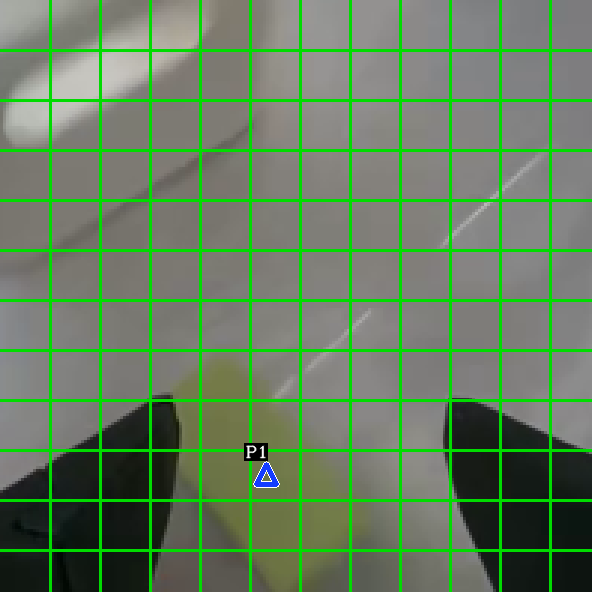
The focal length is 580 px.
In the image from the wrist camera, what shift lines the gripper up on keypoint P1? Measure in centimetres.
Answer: 0.9 to the left, then 3.4 down
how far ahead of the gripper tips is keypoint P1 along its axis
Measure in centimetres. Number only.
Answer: 3.1
